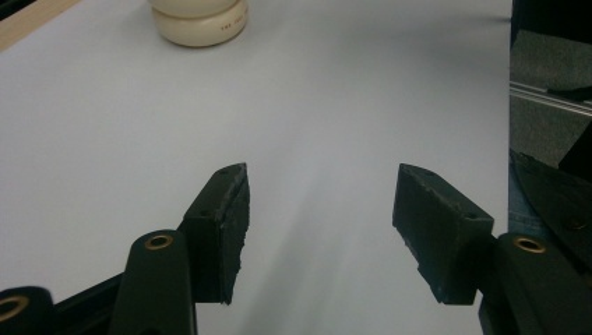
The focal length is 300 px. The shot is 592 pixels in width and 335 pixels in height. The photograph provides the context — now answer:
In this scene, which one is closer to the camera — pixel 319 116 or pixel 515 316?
pixel 515 316

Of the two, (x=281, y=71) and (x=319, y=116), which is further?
(x=281, y=71)

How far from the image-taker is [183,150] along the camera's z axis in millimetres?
243

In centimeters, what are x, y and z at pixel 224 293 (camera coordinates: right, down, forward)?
(-1.7, 3.1, 7.4)

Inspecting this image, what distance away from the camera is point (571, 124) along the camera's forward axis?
1048 mm

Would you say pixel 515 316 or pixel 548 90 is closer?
pixel 515 316

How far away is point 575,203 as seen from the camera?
0.970 feet

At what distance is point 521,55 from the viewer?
128.1cm

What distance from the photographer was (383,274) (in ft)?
0.62

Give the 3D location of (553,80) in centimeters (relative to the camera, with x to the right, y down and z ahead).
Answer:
(102.2, -34.1, 118.3)

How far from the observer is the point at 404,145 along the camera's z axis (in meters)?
0.25

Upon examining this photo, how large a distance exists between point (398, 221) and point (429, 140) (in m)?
0.17

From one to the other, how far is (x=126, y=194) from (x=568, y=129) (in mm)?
1356

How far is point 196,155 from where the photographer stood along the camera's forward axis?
0.24 metres

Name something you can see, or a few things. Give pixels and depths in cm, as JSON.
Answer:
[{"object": "cup", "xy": [198, 21], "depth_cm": 29.2}, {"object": "metal rail", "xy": [552, 98], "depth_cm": 111.7}]

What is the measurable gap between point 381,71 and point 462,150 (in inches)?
4.30

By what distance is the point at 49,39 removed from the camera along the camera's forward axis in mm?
328

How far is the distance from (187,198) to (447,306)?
18.3 centimetres
